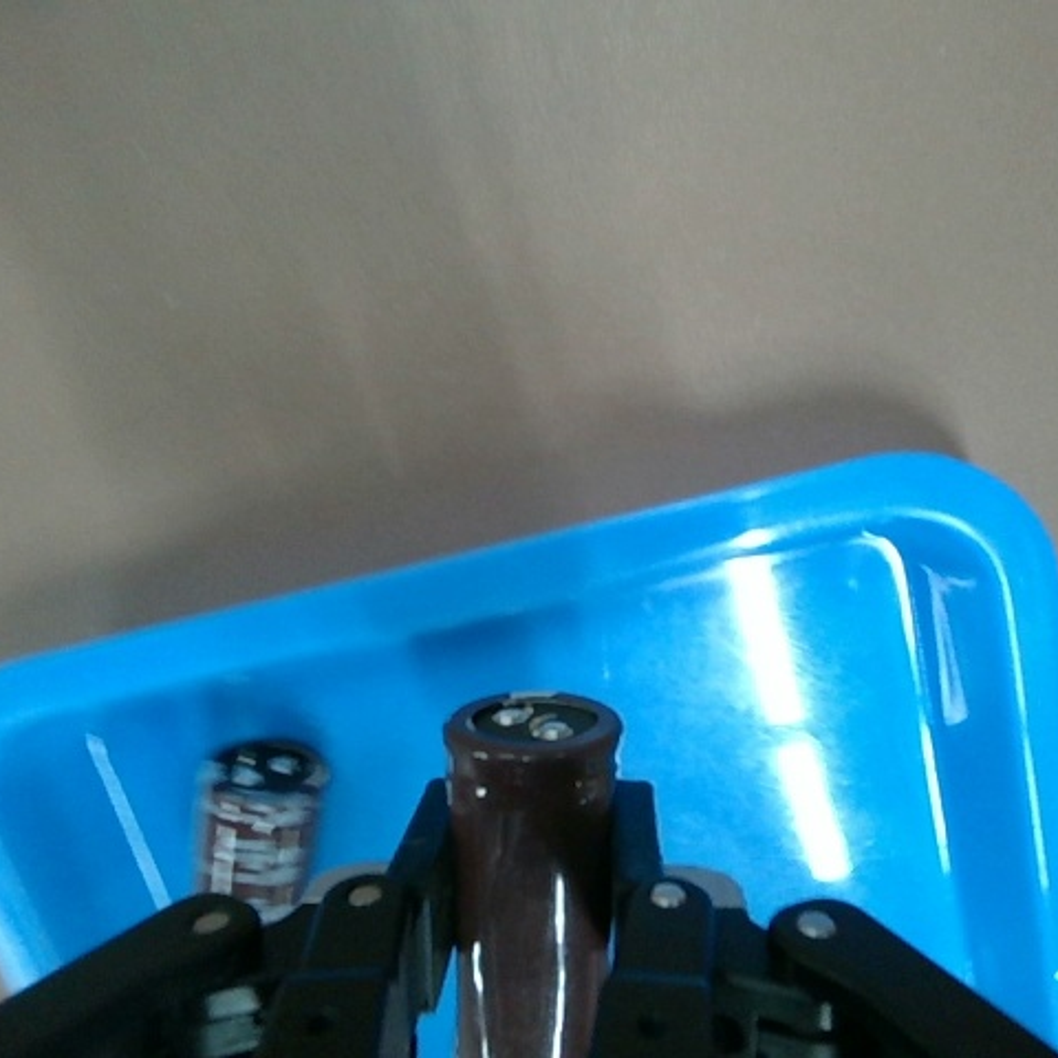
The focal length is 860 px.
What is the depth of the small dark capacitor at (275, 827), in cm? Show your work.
Actual size ≈ 2.7 cm
Edge pixels: (204, 814), (317, 836)
Size in the image = √((317 − 204)² + (836 − 814)²) = 115 px
Depth = focal length × actual size ÷ size in the image = 860 × 2.7 ÷ 115 = 20.2 cm
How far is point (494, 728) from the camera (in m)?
0.145
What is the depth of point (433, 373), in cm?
20.2
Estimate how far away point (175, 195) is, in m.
0.191
